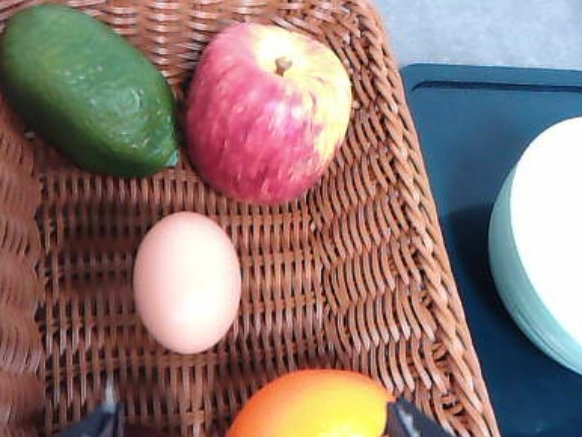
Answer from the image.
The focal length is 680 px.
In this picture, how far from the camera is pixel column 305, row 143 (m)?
Roughly 0.28 meters
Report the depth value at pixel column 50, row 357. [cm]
Roughly 27 centimeters
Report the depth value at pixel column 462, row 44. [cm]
Roughly 44 centimeters
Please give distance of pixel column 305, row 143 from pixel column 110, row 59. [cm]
Roughly 8 centimeters
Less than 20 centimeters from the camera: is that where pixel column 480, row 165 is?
Nope
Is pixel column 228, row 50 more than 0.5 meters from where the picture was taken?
Nope
